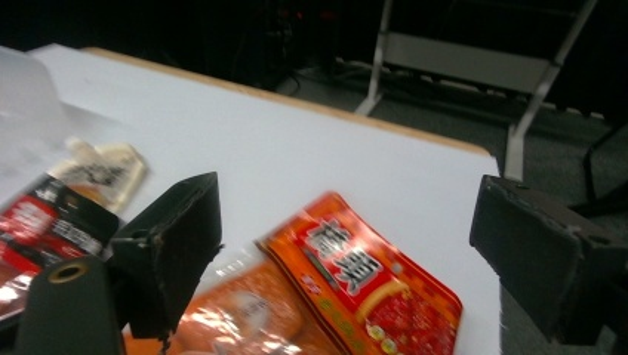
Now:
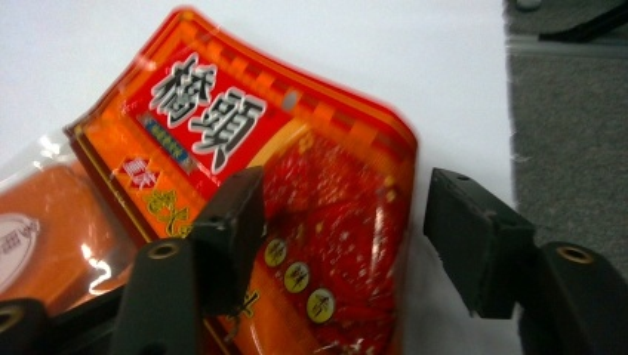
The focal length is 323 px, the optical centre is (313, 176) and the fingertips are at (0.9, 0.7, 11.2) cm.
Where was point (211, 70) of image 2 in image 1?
[345, 232]
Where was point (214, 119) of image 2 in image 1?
[348, 262]
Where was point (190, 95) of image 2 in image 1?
[332, 243]
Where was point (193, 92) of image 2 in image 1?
[334, 241]
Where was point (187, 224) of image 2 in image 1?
[341, 320]
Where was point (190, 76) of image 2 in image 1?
[332, 231]
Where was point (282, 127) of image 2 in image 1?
[391, 281]
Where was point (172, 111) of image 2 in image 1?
[321, 249]
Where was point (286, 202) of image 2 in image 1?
[394, 321]
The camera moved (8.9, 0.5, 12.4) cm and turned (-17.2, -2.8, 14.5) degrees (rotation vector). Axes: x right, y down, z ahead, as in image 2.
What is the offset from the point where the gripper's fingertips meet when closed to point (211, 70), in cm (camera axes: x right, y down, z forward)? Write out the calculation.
Match in image 1: (345, 232)
Lens distortion: small
Without the rotation = (345, 232) rotated by (17.2, 2.8, -14.5) degrees = (362, 123)
Disparity in x = 362 - 211 = 151 px
Pixels from centre = 362 - 313 = 49 px
Depth = (focal length * move right - pixels from centre * move ahead) / disparity = (323 * 8.9 - 49 * 12.4) / 151 = (2874.7 - 607.6) / 151 = 2267.1 / 151 = 15.0 cm
Right of the camera = (x - centre x) * depth / focal length = (211 - 313) * 15.0 / 323 = -4.7 cm
Down from the camera = (y - centre y) * depth / focal length = (70 - 176) * 15.0 / 323 = -4.9 cm
Offset = (right, down, depth) - fingertips = (-4.7, -4.9, 15.0) - (0.9, 0.7, 11.2) = (-5.6, -5.6, 3.8) cm
Is that point where the fingertips would close? no
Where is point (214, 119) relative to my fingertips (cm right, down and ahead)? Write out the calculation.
Match in image 1: (348, 262)
Lens distortion: small
Without the rotation = (348, 262) rotated by (17.2, 2.8, -14.5) degrees = (371, 151)
Disparity in x = 371 - 214 = 157 px
Pixels from centre = 371 - 313 = 58 px
Depth = (focal length * move right - pixels from centre * move ahead) / disparity = (323 * 8.9 - 58 * 12.4) / 157 = (2874.7 - 719.2) / 157 = 2155.5 / 157 = 13.7 cm
Right of the camera = (x - centre x) * depth / focal length = (214 - 313) * 13.7 / 323 = -4.2 cm
Down from the camera = (y - centre y) * depth / focal length = (119 - 176) * 13.7 / 323 = -2.4 cm
Offset = (right, down, depth) - fingertips = (-4.2, -2.4, 13.7) - (0.9, 0.7, 11.2) = (-5.1, -3.1, 2.5) cm
Is that point where the fingertips would close? no
